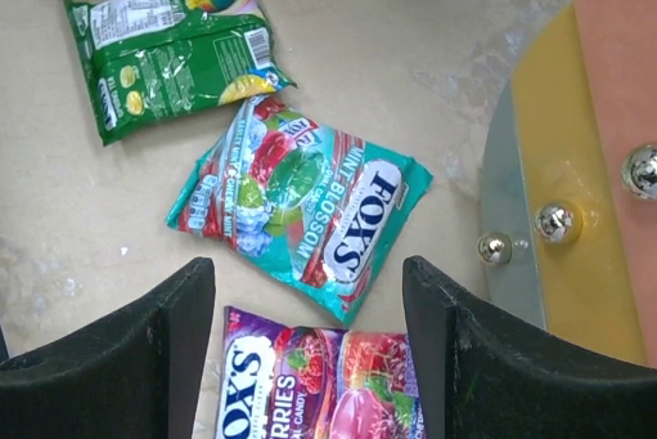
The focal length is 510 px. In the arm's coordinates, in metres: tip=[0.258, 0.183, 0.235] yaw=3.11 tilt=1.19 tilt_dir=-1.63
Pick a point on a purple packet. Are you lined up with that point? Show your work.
Purple packet: pixel (319, 428)
Spot straight below the gripper: (294, 325)
Gap right in the image ≈ 0.015 m
Gap up in the image ≈ -0.066 m
Image right, in the arm's axes = (cos(yaw), sin(yaw)) = (cos(3.11), sin(3.11)) = (-1.000, 0.032)
Image up, in the arm's axes = (-sin(yaw), cos(yaw)) = (-0.032, -1.000)
Move = gap right · image right + gap up · image up = 0.015 · (-1.000, 0.032) + (-0.066) · (-0.032, -1.000) = (-0.013, 0.066) m
Goal = tip + move = (0.258, 0.183) + (-0.013, 0.066) = (0.245, 0.249) m
Length of the move = √((-0.013)² + 0.066²) = 0.067 m
Lined up (within 0.02 m)? 0.067 ≥ 0.02, so no
